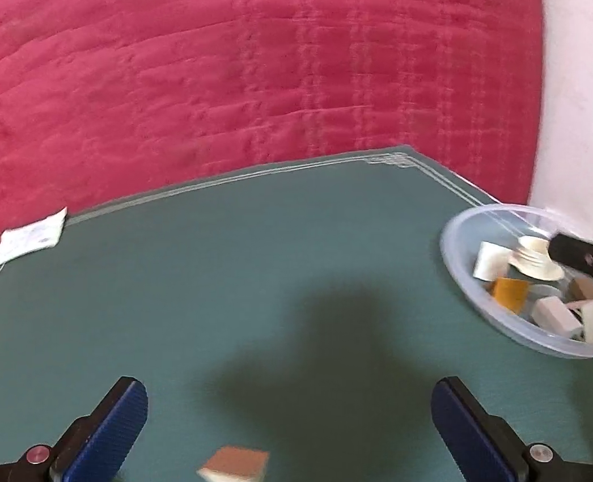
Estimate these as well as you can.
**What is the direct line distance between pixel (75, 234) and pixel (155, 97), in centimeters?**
about 25.4 cm

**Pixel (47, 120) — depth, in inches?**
about 18.1 in

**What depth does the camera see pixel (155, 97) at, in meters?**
about 0.513 m

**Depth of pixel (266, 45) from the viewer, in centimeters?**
about 52.4 cm

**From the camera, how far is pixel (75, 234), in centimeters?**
about 44.8 cm

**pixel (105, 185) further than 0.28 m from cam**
yes

